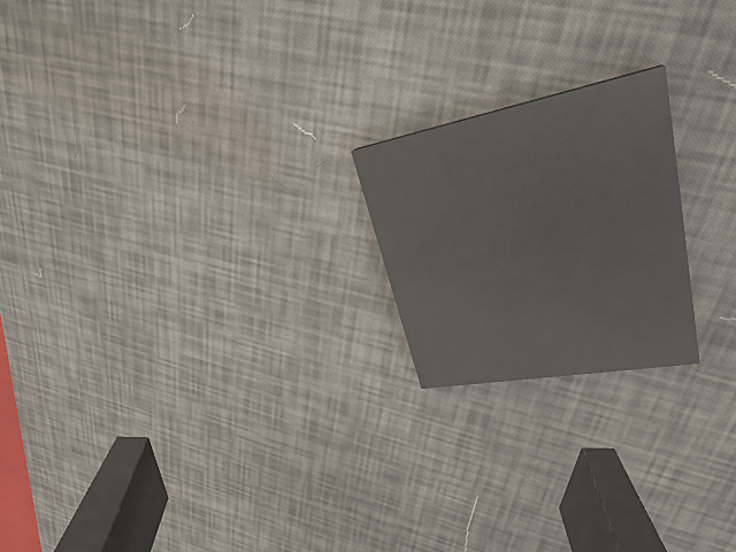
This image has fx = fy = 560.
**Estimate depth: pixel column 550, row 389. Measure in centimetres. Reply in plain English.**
Pixel column 550, row 389 sits about 17.0 centimeters away.

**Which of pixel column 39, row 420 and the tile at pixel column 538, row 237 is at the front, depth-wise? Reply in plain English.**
The tile at pixel column 538, row 237 sits closer.

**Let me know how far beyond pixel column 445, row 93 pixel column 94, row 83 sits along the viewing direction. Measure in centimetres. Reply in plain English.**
Something like 2.7 centimeters.

